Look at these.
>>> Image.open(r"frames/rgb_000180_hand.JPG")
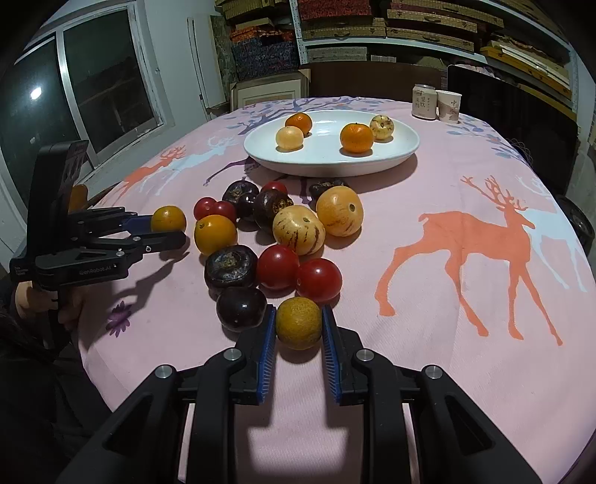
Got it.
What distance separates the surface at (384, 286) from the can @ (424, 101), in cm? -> ~52.9cm
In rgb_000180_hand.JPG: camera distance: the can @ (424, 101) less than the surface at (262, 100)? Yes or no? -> yes
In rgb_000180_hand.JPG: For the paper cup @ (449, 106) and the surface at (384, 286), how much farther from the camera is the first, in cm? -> ~23.5cm
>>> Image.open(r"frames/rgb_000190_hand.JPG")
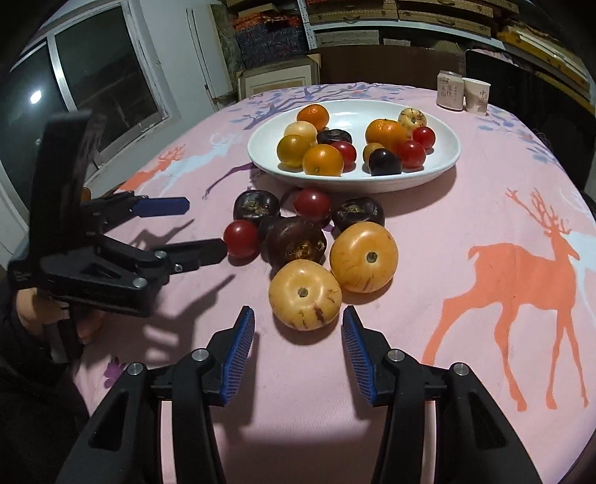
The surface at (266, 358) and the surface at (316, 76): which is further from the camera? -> the surface at (316, 76)
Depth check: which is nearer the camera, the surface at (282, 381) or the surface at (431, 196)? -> the surface at (282, 381)
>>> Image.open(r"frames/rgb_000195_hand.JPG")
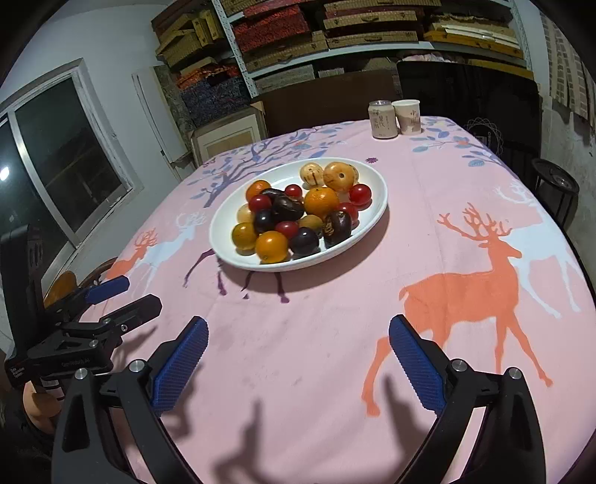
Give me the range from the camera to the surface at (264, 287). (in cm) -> ~26.0cm
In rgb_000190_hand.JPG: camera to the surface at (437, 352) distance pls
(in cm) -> ~10.6cm
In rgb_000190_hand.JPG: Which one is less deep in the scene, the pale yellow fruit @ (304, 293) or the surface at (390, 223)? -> the pale yellow fruit @ (304, 293)
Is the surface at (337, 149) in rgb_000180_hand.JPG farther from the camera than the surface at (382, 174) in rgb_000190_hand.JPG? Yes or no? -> yes
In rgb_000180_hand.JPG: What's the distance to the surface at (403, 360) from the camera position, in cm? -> ~11.5cm
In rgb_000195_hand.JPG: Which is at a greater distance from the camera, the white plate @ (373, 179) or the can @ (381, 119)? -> the can
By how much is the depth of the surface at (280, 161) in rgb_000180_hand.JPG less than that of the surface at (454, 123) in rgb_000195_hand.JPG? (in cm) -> 21.7cm
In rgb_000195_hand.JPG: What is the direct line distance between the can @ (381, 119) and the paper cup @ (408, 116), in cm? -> ~7.1cm
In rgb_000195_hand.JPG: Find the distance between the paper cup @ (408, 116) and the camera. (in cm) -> ~42.8cm
